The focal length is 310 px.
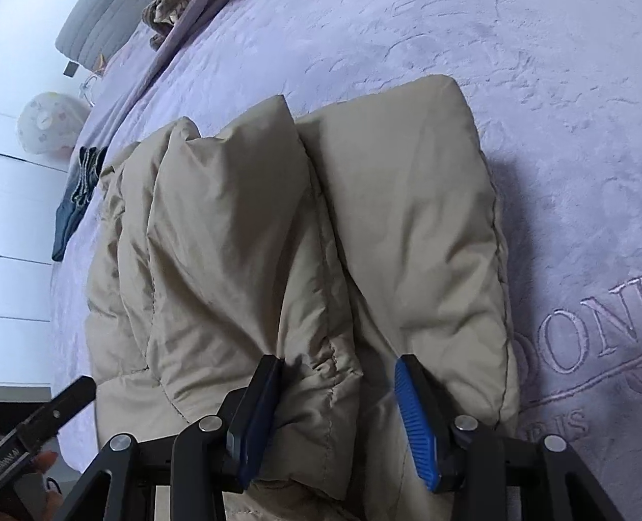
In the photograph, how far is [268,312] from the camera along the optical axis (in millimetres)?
120

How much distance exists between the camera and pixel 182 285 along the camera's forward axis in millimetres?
130

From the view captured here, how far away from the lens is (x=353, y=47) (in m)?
0.228

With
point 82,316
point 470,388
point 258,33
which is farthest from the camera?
point 82,316

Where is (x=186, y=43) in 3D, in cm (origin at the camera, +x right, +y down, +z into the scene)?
(-31.3, -50.4, 54.1)

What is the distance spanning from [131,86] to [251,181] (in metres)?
0.843

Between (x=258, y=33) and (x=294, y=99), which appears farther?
(x=258, y=33)

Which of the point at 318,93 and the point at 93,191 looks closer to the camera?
the point at 318,93

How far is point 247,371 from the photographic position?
12.1 centimetres

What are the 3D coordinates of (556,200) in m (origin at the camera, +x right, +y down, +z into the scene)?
(0.117, -0.033, 0.122)

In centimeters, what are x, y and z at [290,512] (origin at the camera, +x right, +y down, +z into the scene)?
(-1.4, 10.0, 9.5)

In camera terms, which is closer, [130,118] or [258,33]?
[258,33]

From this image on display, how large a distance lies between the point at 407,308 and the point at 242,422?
0.069 meters

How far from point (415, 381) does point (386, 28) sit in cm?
27.1

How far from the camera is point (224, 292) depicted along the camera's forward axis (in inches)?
4.78

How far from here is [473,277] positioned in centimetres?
9.8

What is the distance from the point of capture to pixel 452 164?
0.336 feet

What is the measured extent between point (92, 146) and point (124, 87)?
0.213 m

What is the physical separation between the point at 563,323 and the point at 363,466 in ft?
0.369

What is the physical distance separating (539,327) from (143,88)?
0.857 metres

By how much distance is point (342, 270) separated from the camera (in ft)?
0.439

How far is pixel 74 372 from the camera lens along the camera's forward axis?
1.889 ft

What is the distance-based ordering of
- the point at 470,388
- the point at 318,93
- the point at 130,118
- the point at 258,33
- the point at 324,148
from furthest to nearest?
the point at 130,118
the point at 258,33
the point at 318,93
the point at 324,148
the point at 470,388
